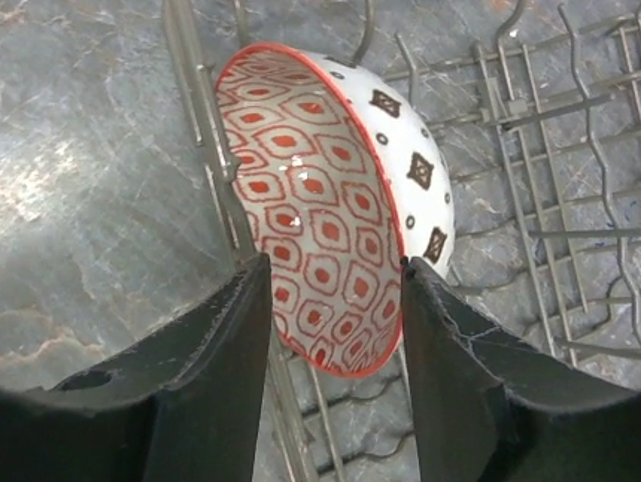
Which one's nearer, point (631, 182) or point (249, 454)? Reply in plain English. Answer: Point (249, 454) is the nearer one.
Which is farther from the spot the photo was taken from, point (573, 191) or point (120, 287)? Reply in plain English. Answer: Point (573, 191), by depth.
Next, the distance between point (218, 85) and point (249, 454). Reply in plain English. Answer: Approximately 14.2 centimeters.
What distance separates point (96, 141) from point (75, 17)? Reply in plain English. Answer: About 5.2 centimeters, straight-line.
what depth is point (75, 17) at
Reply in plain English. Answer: It's about 23.9 centimeters away.
